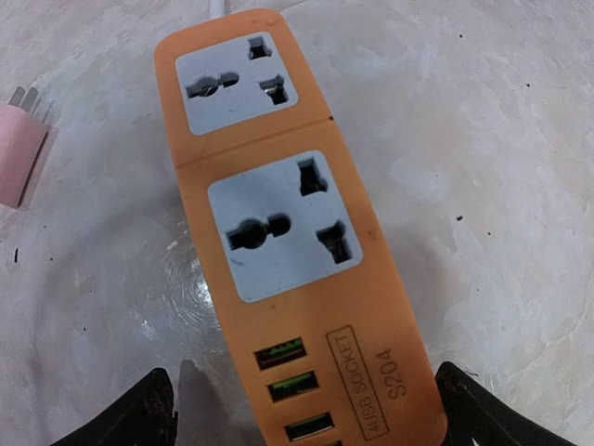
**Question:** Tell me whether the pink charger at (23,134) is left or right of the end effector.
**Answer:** left

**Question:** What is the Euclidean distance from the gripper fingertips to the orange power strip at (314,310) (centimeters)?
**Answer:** 3.2 centimeters

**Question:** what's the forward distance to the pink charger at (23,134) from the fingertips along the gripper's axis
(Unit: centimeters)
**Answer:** 5.0 centimeters

